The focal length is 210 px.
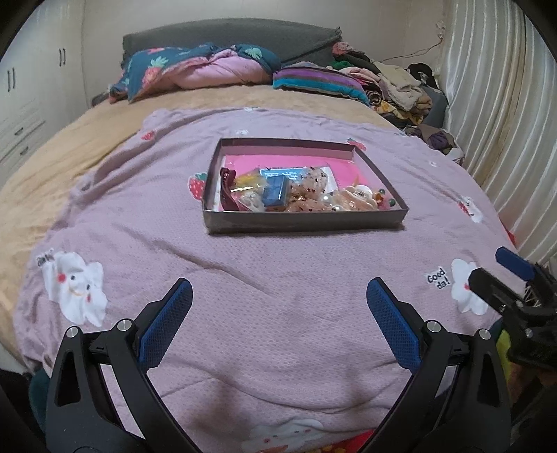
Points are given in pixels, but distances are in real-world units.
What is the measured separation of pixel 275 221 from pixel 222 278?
0.311 feet

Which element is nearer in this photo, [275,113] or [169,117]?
[169,117]

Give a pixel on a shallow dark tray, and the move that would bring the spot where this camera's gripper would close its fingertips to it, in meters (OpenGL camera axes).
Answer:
(306, 219), offset (0.037, 0.039, -0.138)

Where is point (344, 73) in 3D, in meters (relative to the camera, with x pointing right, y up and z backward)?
(0.439, 0.985, -1.125)

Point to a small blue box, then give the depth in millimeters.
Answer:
(274,194), 284 millimeters

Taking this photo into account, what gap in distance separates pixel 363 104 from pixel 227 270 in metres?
1.30

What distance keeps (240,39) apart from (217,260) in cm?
207.8

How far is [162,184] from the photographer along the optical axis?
325 millimetres

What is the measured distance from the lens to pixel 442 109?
1.31 meters

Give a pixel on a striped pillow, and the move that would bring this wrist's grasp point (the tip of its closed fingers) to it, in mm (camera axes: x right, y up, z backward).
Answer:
[316,81], offset (228, 855, -915)

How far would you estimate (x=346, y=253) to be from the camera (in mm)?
264

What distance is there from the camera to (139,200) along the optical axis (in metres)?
0.30

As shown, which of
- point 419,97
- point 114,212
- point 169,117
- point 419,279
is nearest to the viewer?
point 419,279

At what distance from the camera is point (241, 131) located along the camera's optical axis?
50.5 centimetres

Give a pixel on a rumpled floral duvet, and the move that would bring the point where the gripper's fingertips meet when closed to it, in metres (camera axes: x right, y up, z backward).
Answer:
[195, 70], offset (-0.479, 0.918, -0.818)

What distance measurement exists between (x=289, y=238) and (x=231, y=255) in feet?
0.25

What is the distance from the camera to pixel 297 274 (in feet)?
0.78

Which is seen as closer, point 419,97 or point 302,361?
point 302,361

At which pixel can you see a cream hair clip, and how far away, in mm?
(360, 196), 300 mm

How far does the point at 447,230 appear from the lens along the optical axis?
1.032 feet

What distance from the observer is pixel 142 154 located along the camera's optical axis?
0.37 m

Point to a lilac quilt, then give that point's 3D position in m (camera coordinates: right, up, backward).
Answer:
(278, 278), at (0.001, -0.062, -0.230)

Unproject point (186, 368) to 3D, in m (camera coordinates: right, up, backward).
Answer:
(-0.082, -0.131, -0.146)
